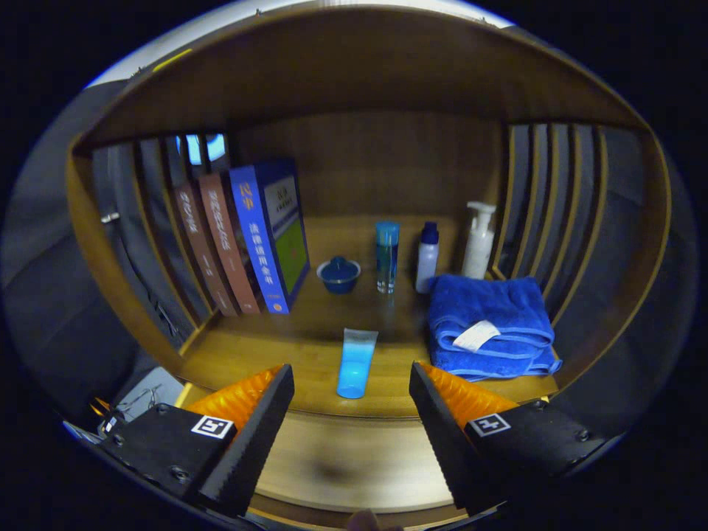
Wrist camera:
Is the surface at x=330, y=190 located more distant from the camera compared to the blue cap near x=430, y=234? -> Yes
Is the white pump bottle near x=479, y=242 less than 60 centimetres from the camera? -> Yes
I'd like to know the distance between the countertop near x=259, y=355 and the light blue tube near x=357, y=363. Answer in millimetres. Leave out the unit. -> 145
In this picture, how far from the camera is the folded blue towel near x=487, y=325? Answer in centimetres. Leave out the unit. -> 24
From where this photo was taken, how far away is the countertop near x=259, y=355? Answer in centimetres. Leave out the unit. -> 31
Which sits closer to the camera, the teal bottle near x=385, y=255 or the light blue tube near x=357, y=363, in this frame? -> light blue tube
